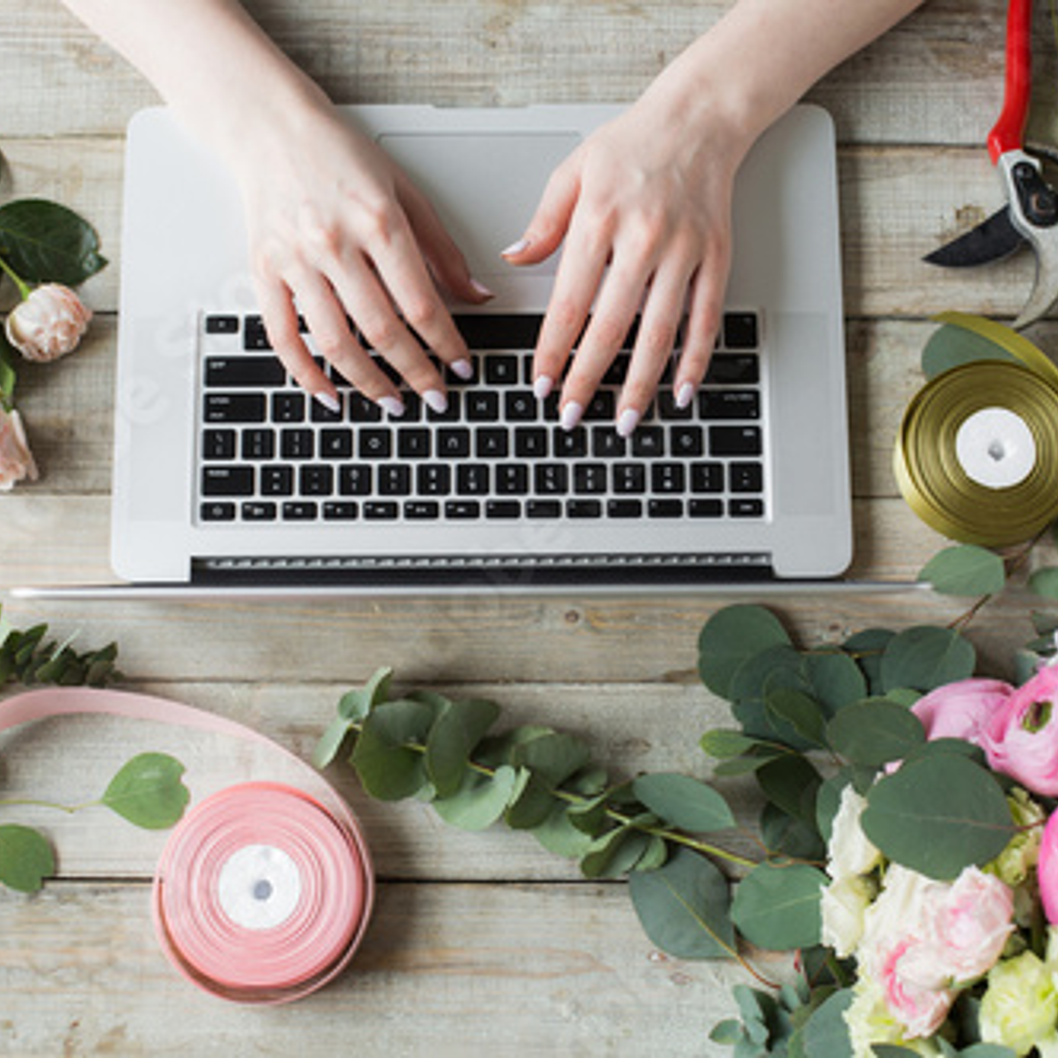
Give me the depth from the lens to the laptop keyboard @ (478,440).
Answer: 763 millimetres
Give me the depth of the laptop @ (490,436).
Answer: 764 millimetres
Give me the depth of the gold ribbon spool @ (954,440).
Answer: 777 millimetres
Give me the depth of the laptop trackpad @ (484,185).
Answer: 793 millimetres
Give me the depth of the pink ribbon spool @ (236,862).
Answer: 730 millimetres
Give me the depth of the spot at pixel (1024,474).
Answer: 770 millimetres
